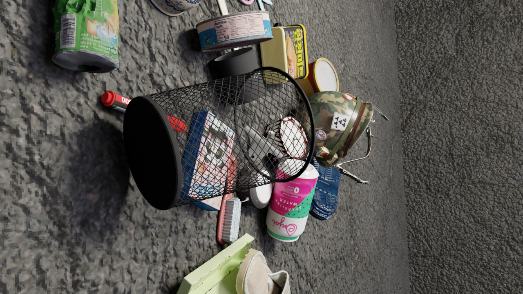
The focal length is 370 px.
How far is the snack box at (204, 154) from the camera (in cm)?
64.5
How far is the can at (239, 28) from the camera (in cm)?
65.5
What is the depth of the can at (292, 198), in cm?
81.4
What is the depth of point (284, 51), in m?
0.84
